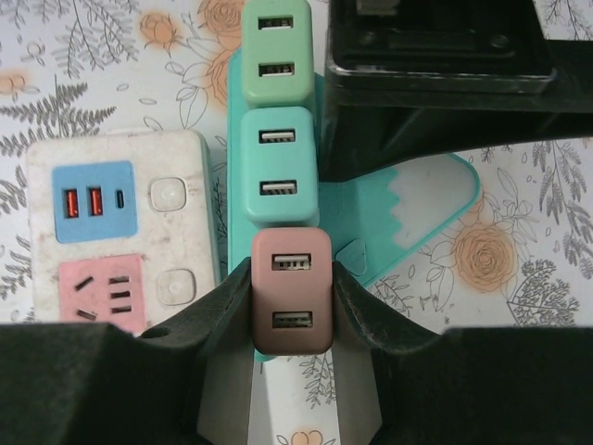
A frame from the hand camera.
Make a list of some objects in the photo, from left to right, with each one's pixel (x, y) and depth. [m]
1. white power strip: [121, 226]; 0.160 m
2. teal USB socket block: [278, 157]; 0.120 m
3. teal USB socket block: [278, 60]; 0.121 m

